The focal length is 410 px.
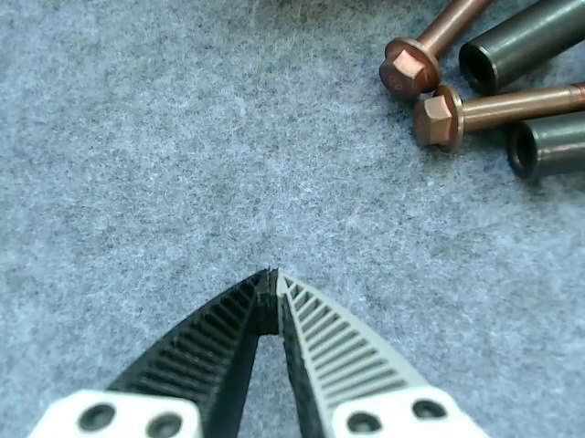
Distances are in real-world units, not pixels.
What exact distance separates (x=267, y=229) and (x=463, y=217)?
0.206 ft

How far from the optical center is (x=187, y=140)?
0.14m

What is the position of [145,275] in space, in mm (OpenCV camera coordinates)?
(-49, 19, 137)

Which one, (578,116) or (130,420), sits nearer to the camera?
(130,420)

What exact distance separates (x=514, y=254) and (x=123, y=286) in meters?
0.13

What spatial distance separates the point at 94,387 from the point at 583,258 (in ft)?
0.53

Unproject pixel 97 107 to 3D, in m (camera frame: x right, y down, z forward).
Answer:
(-0.068, -0.039, 0.143)

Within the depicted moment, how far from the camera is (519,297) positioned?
12.7 cm

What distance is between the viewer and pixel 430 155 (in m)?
0.13

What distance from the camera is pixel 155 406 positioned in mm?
70

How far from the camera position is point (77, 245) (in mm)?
140

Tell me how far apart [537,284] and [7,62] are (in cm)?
19.4

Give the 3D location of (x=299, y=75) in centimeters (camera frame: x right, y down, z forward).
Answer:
(0.2, -4.8, 13.9)

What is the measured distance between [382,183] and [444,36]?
48 millimetres

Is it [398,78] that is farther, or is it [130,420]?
[398,78]

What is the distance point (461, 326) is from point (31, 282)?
5.56 inches

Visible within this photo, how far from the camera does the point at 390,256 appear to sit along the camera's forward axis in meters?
0.13

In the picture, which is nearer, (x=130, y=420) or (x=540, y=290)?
(x=130, y=420)

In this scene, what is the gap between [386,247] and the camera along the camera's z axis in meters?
0.13

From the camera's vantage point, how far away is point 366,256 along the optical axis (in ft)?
0.43

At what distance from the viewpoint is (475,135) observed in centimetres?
13.2
